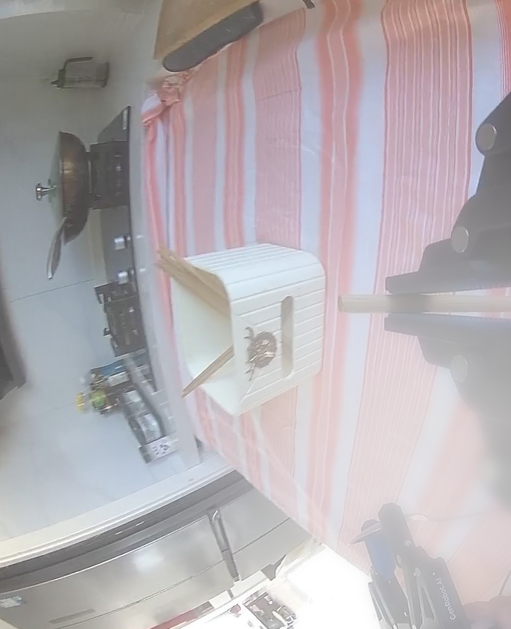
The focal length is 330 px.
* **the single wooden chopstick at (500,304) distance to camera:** 100 mm.
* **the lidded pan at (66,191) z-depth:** 675 mm.
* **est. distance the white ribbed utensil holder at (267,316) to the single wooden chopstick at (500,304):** 238 mm.
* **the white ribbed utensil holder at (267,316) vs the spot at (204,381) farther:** The spot at (204,381).
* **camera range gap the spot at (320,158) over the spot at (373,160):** 48 mm.
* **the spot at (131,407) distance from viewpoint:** 1068 mm.
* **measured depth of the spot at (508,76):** 143 mm.
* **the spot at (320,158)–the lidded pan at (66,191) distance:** 653 mm.
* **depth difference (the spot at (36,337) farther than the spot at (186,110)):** 560 mm.
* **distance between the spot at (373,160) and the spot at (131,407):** 1068 mm.
